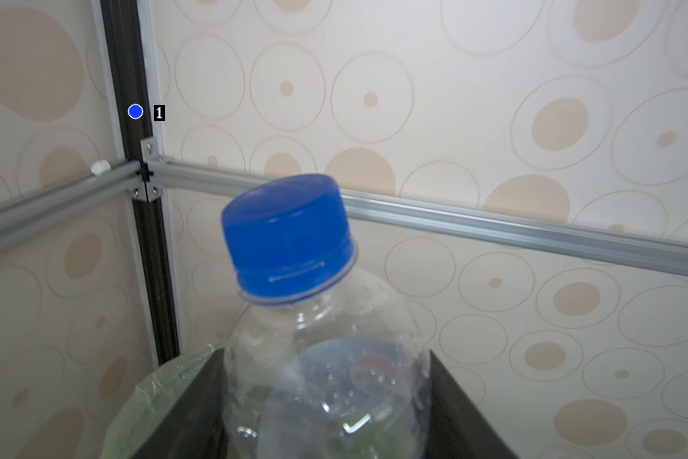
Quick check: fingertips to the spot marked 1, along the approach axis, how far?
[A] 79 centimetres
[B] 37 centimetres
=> B
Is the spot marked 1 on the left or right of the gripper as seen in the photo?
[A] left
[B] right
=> A
